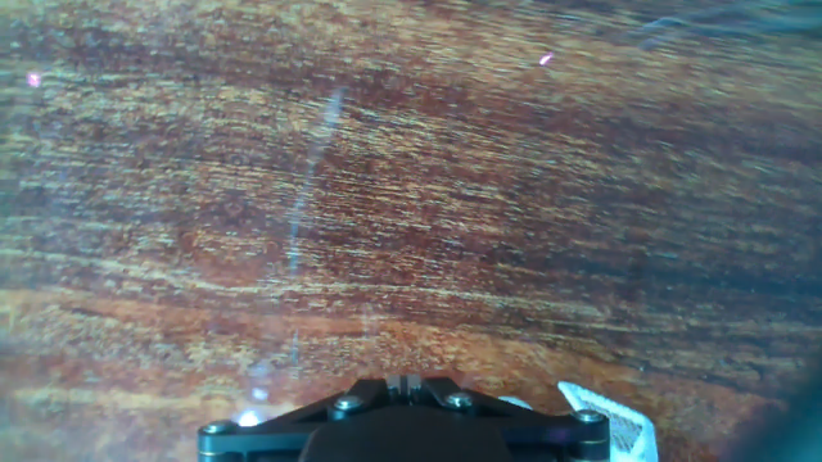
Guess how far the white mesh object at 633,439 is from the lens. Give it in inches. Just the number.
12.2
